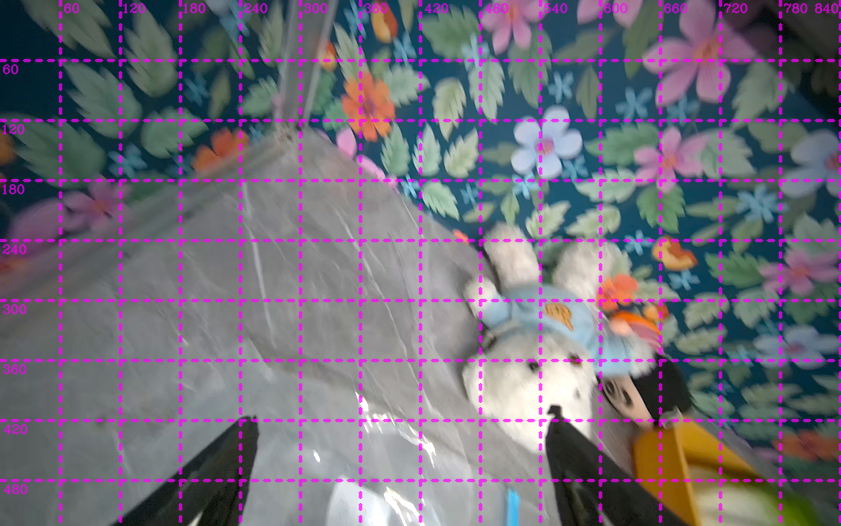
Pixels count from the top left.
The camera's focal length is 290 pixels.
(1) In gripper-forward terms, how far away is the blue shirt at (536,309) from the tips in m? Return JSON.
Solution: {"estimate_m": 0.246}
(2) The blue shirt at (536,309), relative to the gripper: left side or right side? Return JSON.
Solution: {"estimate": "right"}
